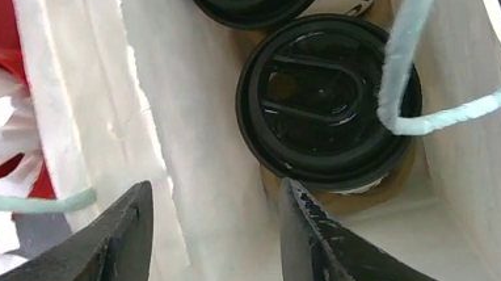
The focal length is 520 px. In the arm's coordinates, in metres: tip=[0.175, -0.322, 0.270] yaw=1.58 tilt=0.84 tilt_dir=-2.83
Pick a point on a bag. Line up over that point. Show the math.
Bag: pixel (133, 72)
Going straight down, the gripper lands at: (284, 150)
Gap right in the picture ≈ -0.045 m
Gap up in the picture ≈ 0.035 m
Picture right, in the arm's axes = (cos(yaw), sin(yaw)) = (cos(1.58), sin(1.58)) = (-0.009, 1.000)
Picture up, in the arm's axes = (-sin(yaw), cos(yaw)) = (-1.000, -0.009)
Move = gap right × picture right + gap up × picture up = -0.045 × (-0.009, 1.000) + 0.035 × (-1.000, -0.009) = (-0.035, -0.045) m
Goal = tip + move = (0.175, -0.322) + (-0.035, -0.045) = (0.140, -0.367) m
Length of the move = √((-0.035)² + (-0.045)²) = 0.057 m
Already lined up (within 0.02 m)? 0.057 ≥ 0.02, so no
